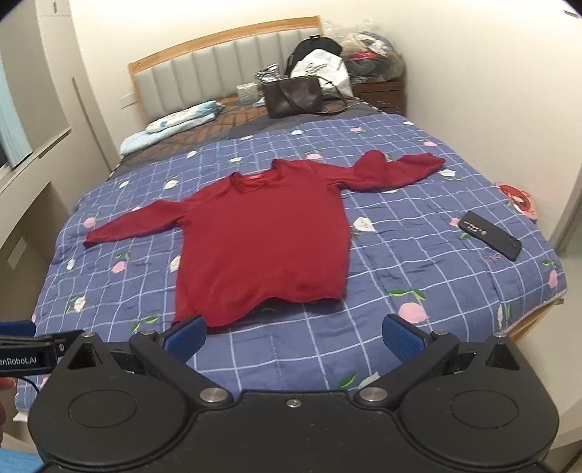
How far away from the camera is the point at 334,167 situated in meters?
0.763

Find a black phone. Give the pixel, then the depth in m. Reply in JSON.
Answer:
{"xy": [490, 239], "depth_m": 0.488}

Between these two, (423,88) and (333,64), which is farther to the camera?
(423,88)

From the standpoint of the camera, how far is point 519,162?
1.063 metres

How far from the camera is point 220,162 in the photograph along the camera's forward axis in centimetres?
90.2

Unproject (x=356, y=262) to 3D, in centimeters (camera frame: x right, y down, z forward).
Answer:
(11.7, 2.1, 51.6)

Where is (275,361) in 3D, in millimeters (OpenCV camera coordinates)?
(-31, 171, 402)

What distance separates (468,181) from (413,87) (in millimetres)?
1601

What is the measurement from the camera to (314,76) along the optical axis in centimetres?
115.9

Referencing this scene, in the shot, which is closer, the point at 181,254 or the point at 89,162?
the point at 181,254

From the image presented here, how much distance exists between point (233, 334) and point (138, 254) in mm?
388

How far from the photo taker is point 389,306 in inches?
17.08

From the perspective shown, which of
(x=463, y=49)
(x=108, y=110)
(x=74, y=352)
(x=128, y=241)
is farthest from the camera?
(x=108, y=110)

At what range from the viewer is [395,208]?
0.610 m

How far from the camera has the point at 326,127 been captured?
987 millimetres

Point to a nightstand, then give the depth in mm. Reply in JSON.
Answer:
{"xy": [382, 95], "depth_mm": 1795}

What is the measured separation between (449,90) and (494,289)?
1.617 metres

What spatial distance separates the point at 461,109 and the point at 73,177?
259.7 cm

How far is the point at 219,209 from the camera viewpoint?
27.30 inches
